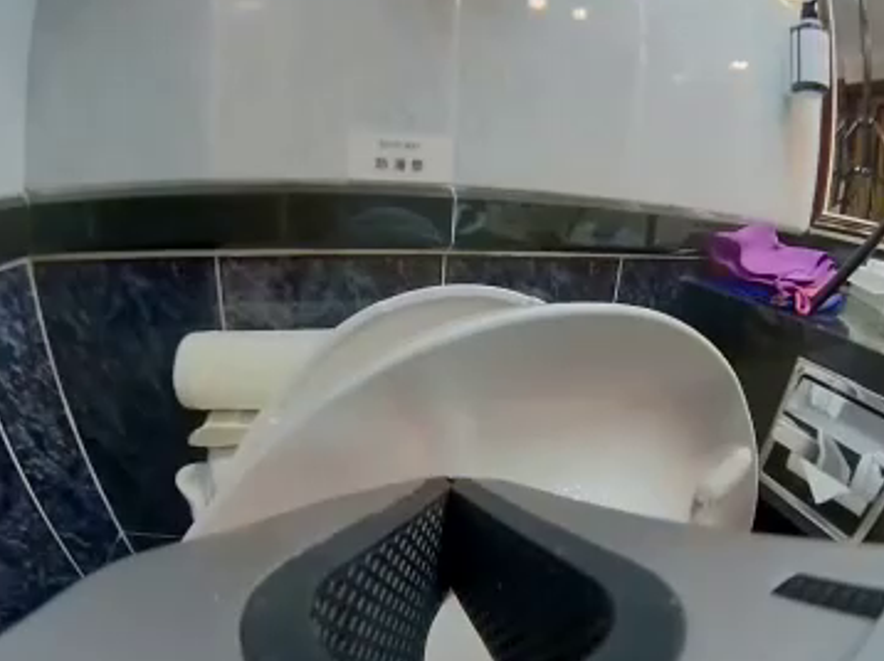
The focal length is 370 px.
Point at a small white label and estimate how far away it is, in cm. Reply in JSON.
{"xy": [379, 159], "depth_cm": 34.7}
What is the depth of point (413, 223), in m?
0.369
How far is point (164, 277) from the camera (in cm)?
32.4
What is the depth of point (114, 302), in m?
0.316
